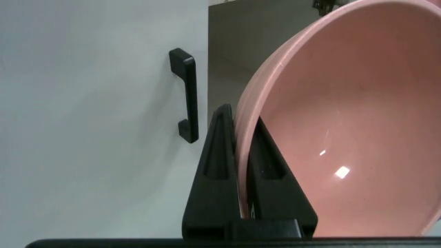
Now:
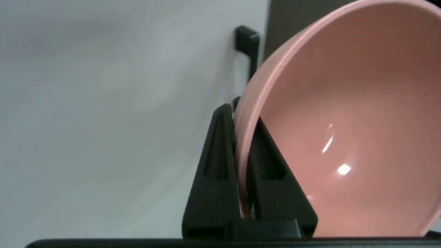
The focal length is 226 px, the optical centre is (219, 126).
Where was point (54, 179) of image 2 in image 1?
out of view
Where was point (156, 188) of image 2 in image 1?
[81, 226]
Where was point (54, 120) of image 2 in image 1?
out of view
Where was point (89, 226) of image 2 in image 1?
out of view
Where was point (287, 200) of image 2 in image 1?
on the gripper
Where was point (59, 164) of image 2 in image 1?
out of view
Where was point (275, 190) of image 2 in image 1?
on the gripper
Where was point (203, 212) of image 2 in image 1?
on the gripper
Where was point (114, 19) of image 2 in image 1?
out of view
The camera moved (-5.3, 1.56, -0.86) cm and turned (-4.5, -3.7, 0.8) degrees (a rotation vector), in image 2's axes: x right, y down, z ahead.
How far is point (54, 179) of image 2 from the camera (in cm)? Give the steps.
Same point in image 1: out of view, so can't triangulate
Depth ≈ 15.5 cm
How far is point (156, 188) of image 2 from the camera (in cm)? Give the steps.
Same point in image 1: (81, 226)
Lens distortion: small
Without the rotation = (81, 226) rotated by (4.5, 3.7, -0.8) degrees = (105, 204)
Shift in x = 105 - 156 = -51 px
Pixels from centre = 105 - 219 = -114 px
Depth = (focal length · move right - pixels from centre · move ahead) / shift = (226 · (-5.3) - (-114) · (-0.86)) / (-51) = (-1197.8 - 98.04) / (-51) = -1295.84 / (-51) = 25.4 cm
